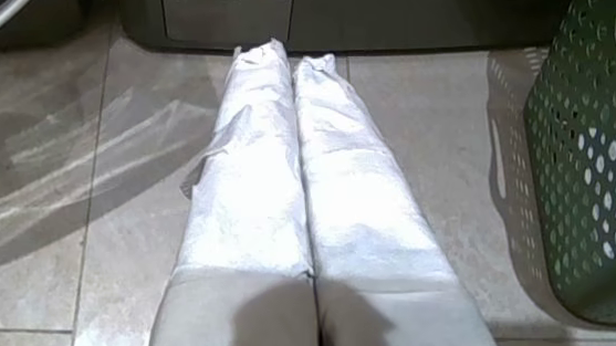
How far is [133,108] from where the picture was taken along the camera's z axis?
946 millimetres

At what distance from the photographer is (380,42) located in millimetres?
986

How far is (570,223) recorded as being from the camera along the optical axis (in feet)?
2.683

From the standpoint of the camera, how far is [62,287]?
2.741 feet

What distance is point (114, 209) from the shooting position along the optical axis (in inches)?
34.82

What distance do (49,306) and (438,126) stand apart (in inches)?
21.67

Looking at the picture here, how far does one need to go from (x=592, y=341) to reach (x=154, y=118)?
59.8 cm

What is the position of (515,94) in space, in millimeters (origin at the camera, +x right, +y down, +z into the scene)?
(283, -111, 1023)

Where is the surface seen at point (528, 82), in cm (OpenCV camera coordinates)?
(30.4, -12.9, 103.5)

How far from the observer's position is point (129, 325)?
0.827m

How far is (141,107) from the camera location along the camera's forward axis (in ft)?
3.114

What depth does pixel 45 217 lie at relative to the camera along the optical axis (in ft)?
2.852

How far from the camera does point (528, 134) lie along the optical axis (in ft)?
3.181

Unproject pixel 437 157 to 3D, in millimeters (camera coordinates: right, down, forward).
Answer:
(165, -22, 967)
